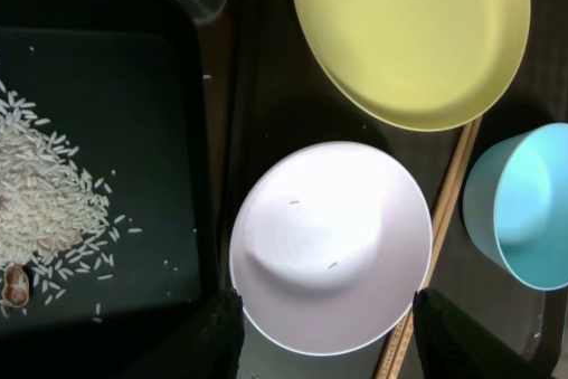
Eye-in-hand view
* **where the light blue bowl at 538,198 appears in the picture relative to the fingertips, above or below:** Above.
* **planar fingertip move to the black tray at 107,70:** Left: 11.9 centimetres; up: 3.9 centimetres.
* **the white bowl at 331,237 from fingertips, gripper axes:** Right: 0.4 centimetres; down: 7.1 centimetres; forward: 13.2 centimetres.
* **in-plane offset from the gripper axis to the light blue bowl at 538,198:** Right: 17.9 centimetres; down: 7.7 centimetres.
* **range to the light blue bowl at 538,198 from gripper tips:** 27.6 centimetres.
